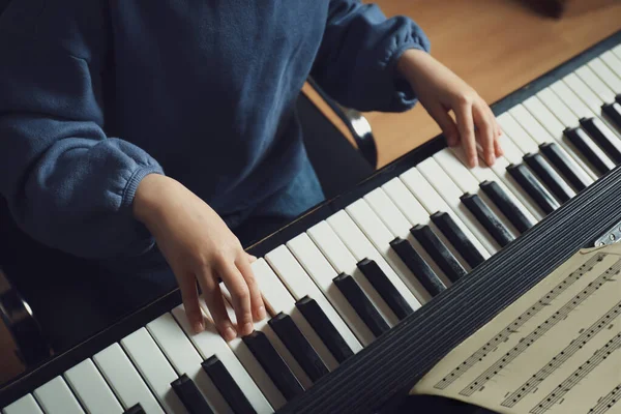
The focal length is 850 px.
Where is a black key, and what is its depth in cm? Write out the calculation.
Pixel: (273, 364)
Edge pixels: (250, 333), (296, 394)
Size in pixels = sqrt((296 - 250)^2 + (394 - 333)^2) = 76 px
Real size: about 7.4 cm
Distance = focal length * real size / size in pixels = 850 * 7.4 / 76 = 82.8 cm
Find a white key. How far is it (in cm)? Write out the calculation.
Pixel: (289, 301)
Edge pixels: (261, 259), (332, 370)
Size in pixels = sqrt((332 - 261)^2 + (370 - 259)^2) = 132 px
Real size: about 13.4 cm
Distance = focal length * real size / size in pixels = 850 * 13.4 / 132 = 86.3 cm
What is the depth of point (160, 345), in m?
0.833
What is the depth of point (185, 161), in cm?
102.3
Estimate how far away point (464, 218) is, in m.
0.946
